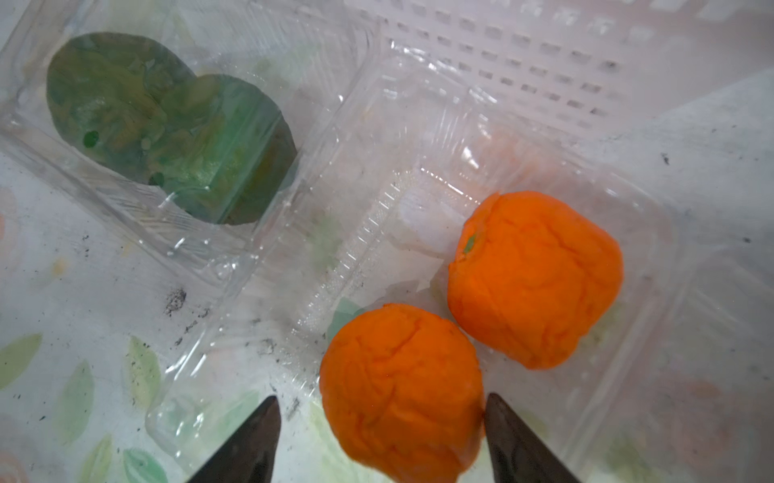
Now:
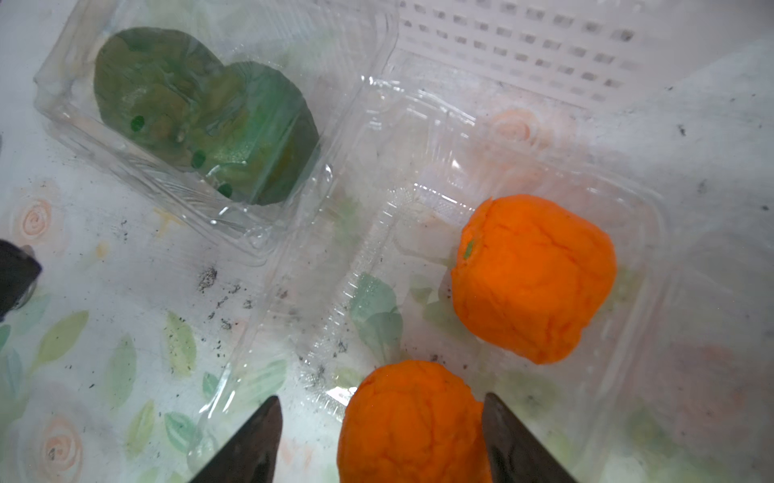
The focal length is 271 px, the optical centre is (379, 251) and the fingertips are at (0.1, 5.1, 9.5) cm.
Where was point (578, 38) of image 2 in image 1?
[565, 67]
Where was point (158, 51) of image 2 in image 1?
[121, 58]
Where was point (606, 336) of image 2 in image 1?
[597, 361]
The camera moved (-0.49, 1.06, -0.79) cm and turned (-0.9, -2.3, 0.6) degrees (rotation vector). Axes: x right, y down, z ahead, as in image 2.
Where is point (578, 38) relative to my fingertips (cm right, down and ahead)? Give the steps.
Same point in image 1: (565, 67)
Lens distortion: small, but non-square pixels can throw off triangulation
Depth by eye: about 10.7 cm
Right of the camera: about 7.9 cm
Down from the camera: about -7.8 cm
From the fingertips = (right, down, depth) - fingertips = (7.9, -7.8, 10.7) - (0.1, 5.1, 9.5) = (7.8, -12.9, 1.2) cm
Is that point where the fingertips would close? no
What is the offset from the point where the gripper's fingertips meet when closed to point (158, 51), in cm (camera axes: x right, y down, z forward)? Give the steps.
Same point in image 1: (121, 58)
Lens distortion: small
Corrected for the turn = (121, 58) rotated by (0.9, 2.3, -0.6) degrees = (136, 61)
Disparity in x = 136 - 158 = -22 px
Pixels from centre = 136 - 379 = -243 px
Depth = (focal length * move right - pixels from centre * move ahead) / disparity = (271 * (-0.49) - (-243) * (-0.79)) / (-22) = (-132.79 - 191.97) / (-22) = -324.76 / (-22) = 14.8 cm
Right of the camera: about -12.1 cm
Down from the camera: about -10.2 cm
From the fingertips = (right, down, depth) - fingertips = (-12.1, -10.2, 14.8) - (0.1, 5.1, 9.5) = (-12.2, -15.3, 5.3) cm
Is that point where the fingertips would close? no
